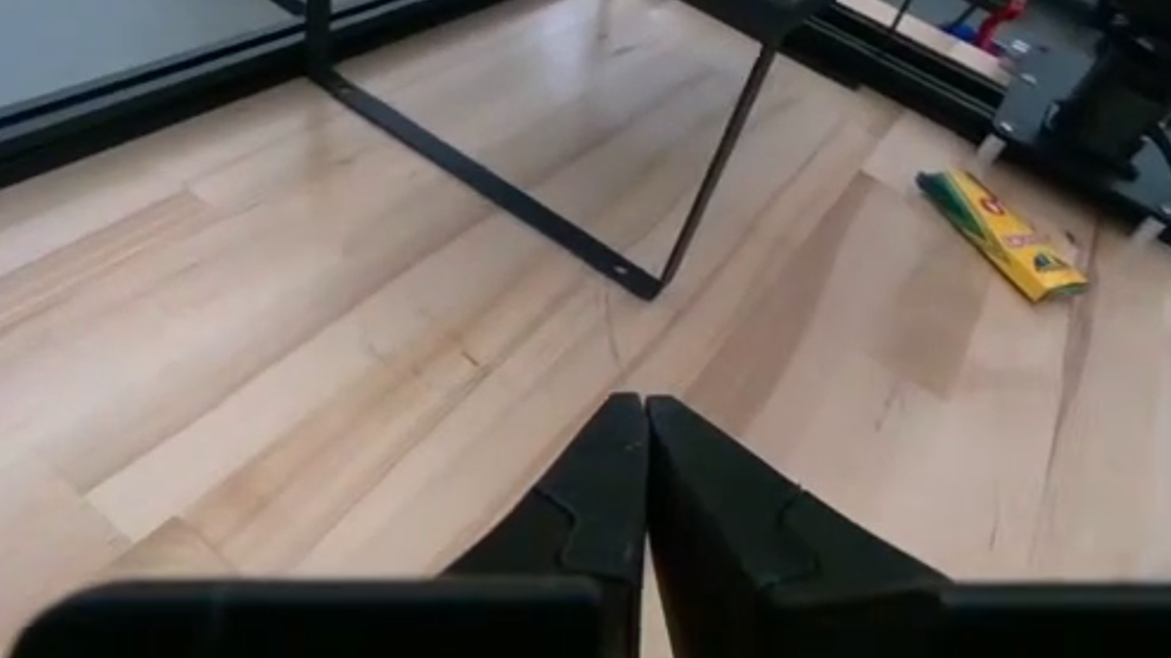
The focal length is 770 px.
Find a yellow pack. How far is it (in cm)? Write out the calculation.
Position in the image: (1015, 248)
Endpoints: (943, 175), (1062, 294)
Span in the image = sqrt((1062 - 943)^2 + (294 - 175)^2) = 168 px
True span: about 9.5 cm
Depth = focal length * true span / span in the image = 770 * 9.5 / 168 = 43.5 cm
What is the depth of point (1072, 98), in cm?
50.0
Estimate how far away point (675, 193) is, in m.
0.396
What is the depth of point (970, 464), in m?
0.312
